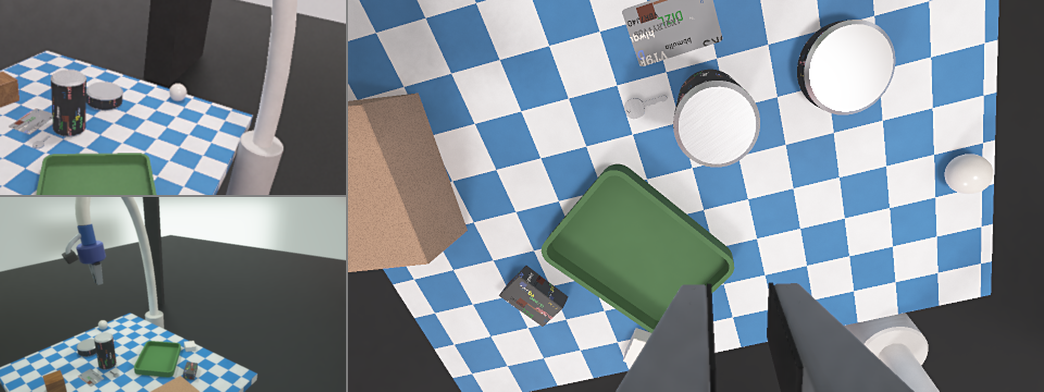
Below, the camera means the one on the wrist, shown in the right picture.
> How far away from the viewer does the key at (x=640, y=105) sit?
The depth is 40.6 centimetres.
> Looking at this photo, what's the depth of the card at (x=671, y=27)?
The depth is 38.1 centimetres.
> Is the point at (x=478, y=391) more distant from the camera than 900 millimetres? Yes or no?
no
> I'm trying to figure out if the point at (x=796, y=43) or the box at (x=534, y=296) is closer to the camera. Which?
It looks like the point at (x=796, y=43) is nearer.
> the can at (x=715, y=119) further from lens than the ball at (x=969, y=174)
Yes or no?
no
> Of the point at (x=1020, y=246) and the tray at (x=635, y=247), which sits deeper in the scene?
Probably the point at (x=1020, y=246).
